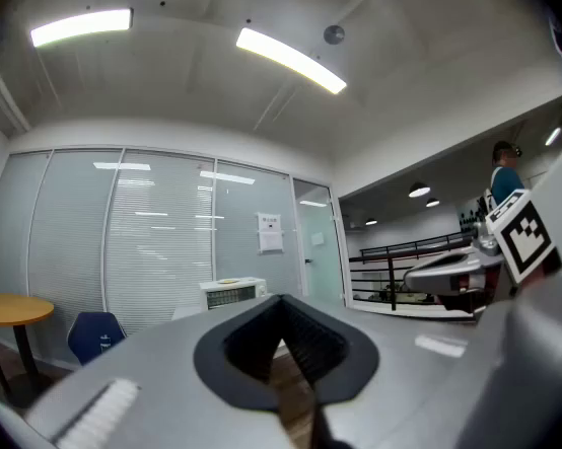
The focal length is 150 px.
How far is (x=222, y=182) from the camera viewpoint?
5.354ft

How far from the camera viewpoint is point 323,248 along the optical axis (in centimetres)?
230.3

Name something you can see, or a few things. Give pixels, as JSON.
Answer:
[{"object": "toaster oven", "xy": [232, 292]}]

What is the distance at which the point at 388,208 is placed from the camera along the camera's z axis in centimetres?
544.9

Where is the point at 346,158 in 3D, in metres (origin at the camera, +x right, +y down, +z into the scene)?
(1.180, -1.177, 2.507)

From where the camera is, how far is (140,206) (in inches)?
44.19

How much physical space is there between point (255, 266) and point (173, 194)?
1.144m

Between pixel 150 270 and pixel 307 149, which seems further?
pixel 307 149

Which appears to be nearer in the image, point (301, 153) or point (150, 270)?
point (150, 270)

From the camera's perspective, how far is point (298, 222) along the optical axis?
206.2 centimetres

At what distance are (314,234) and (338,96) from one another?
232.8cm

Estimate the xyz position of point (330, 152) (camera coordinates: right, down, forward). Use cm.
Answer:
(100.4, -145.3, 285.5)

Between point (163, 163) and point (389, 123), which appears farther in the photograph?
point (389, 123)

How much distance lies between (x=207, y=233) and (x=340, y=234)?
2049 millimetres

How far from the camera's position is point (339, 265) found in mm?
2415

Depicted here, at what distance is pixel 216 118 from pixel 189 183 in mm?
1095

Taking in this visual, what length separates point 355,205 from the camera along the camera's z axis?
19.407 ft

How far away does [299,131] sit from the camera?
254.5cm
